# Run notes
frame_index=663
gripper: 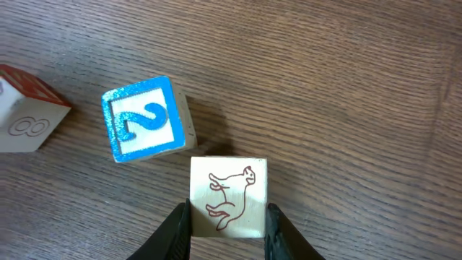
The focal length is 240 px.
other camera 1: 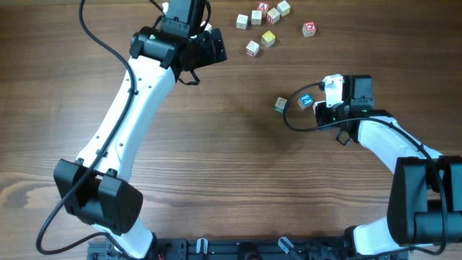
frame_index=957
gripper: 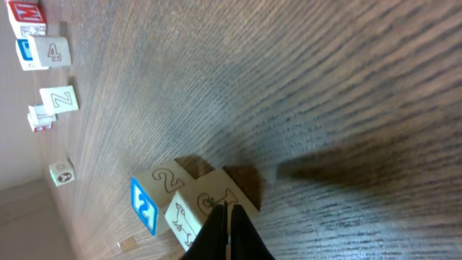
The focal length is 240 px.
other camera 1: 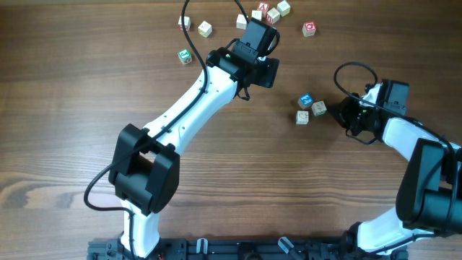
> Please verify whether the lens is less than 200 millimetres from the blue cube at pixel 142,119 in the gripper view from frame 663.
yep
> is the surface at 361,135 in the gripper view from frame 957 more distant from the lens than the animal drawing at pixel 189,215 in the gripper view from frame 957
nope
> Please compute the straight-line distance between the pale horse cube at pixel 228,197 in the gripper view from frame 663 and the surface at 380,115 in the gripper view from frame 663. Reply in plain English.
From the pale horse cube at pixel 228,197 in the gripper view from frame 663 to the surface at 380,115 in the gripper view from frame 663 it is 90 millimetres.
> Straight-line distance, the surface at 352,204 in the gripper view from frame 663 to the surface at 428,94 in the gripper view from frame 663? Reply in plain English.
The 3D distance between the surface at 352,204 in the gripper view from frame 663 and the surface at 428,94 in the gripper view from frame 663 comes to 69 millimetres.
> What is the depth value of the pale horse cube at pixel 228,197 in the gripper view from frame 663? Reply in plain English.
Along the camera's viewing axis, the pale horse cube at pixel 228,197 in the gripper view from frame 663 is 89 millimetres out.
